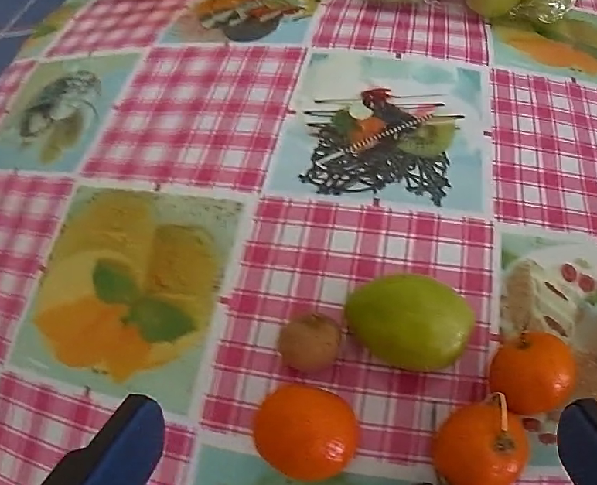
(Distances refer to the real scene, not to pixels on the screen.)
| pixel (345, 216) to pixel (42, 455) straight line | 197 millimeters |
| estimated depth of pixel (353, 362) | 203 millimeters |
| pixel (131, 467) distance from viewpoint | 91 millimeters |
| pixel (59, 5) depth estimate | 415 millimeters |
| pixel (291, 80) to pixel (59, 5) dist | 316 millimeters |
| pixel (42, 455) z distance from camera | 193 millimeters |
